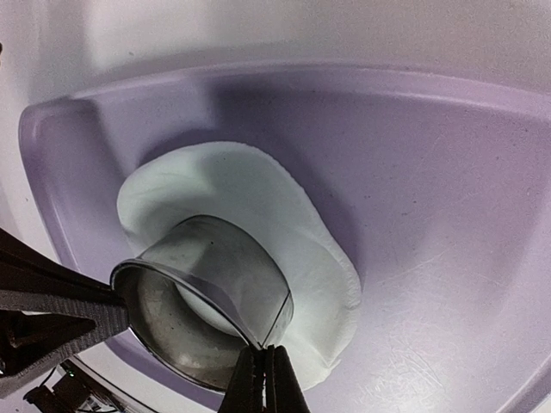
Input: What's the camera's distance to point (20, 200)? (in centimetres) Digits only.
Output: 21.1
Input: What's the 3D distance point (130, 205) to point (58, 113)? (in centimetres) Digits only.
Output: 7.8
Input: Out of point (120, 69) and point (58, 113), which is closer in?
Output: point (120, 69)
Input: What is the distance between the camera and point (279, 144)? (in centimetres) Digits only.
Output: 8.8
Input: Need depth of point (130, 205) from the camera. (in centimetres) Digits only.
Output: 11.3
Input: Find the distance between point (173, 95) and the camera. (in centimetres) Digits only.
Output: 9.5
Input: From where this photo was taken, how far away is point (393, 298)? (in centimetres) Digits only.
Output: 9.5
